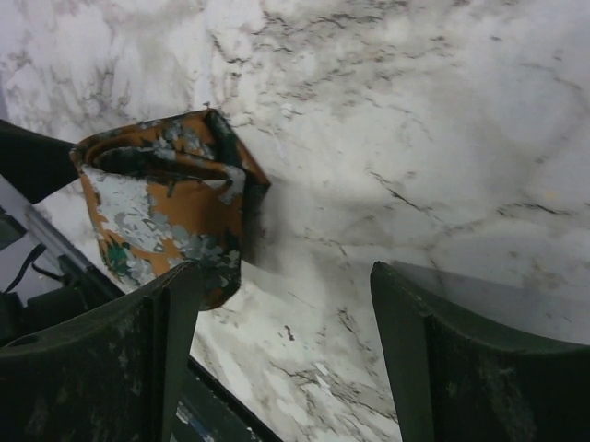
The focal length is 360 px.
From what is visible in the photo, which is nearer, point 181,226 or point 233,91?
point 181,226

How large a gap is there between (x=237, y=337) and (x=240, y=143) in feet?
0.443

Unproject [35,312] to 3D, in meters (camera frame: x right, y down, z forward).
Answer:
(-0.310, 0.105, 0.421)

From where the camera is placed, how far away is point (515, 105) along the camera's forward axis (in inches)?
4.10

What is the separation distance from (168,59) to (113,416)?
0.661 ft

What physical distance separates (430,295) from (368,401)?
0.334ft

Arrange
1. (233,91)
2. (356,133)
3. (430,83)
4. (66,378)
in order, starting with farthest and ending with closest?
(233,91) > (356,133) > (430,83) > (66,378)

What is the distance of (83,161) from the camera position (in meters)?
0.184

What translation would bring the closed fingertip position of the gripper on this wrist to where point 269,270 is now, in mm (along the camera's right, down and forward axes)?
(-10, 7, 55)

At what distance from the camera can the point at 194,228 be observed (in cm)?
16.5

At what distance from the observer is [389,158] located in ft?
0.447

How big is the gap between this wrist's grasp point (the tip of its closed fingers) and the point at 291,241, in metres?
0.037

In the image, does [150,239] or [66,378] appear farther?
[150,239]

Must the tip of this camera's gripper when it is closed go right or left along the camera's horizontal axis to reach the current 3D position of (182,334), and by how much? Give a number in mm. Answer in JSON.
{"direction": "left", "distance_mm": 34}

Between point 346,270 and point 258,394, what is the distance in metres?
0.138

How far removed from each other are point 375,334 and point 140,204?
12.3 cm

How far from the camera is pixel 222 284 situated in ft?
0.603

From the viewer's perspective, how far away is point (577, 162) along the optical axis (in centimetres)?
9.8

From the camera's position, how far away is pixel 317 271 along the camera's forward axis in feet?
0.584

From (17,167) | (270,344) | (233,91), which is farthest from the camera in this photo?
(17,167)

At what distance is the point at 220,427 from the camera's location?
0.312 meters

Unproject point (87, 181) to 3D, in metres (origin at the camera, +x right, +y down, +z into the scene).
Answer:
(-0.105, -0.021, 0.179)

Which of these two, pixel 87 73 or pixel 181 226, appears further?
pixel 87 73

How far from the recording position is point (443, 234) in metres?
0.130

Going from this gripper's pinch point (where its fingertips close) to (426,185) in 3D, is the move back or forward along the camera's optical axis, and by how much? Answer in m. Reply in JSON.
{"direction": "back", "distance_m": 0.020}

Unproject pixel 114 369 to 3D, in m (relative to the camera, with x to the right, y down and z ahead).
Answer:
(-0.041, 0.033, 0.081)

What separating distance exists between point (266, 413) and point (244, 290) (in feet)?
0.310
